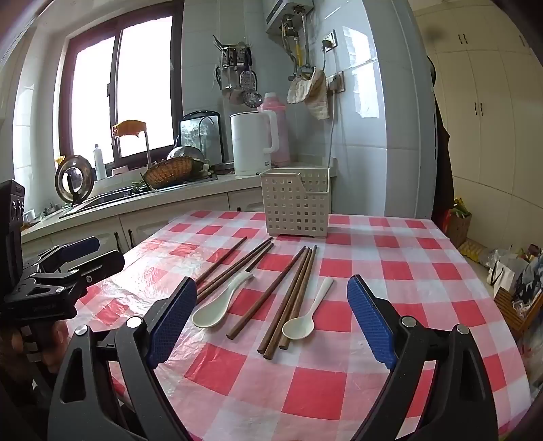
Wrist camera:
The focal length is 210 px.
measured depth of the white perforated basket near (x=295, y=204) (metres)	0.45
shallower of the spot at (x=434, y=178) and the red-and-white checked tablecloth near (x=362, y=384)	red-and-white checked tablecloth near (x=362, y=384)
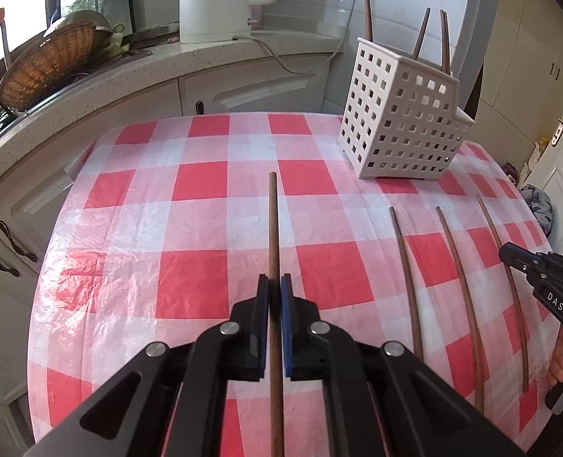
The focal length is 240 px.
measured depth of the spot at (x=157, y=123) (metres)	0.30
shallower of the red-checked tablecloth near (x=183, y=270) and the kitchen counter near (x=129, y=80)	red-checked tablecloth
